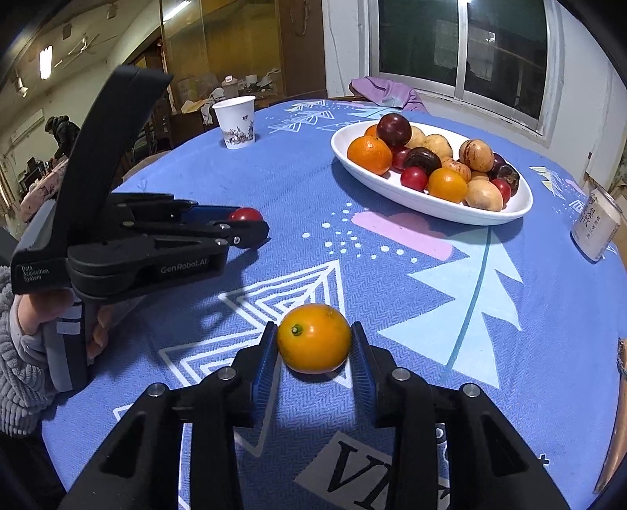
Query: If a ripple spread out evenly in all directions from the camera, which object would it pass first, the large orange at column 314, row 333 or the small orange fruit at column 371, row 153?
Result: The large orange
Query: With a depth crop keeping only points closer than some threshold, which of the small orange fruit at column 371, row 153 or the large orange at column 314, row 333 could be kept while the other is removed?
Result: The large orange
